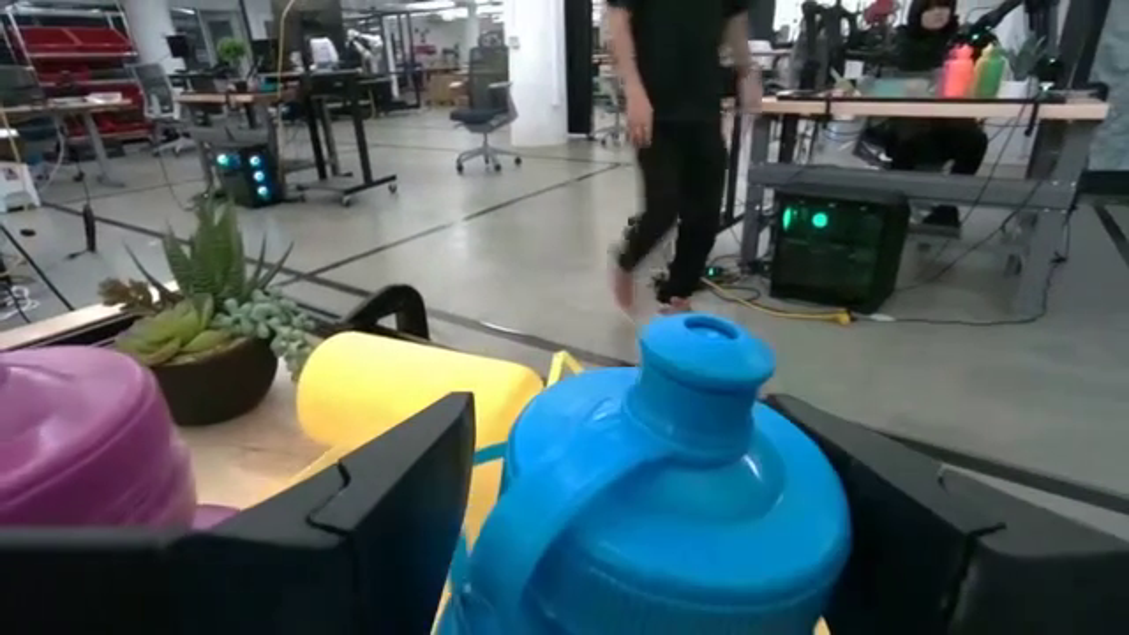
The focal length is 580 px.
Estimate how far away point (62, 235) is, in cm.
382.2
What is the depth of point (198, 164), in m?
5.328
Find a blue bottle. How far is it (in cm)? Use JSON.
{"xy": [667, 526], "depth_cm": 6.9}
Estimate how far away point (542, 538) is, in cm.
6.8
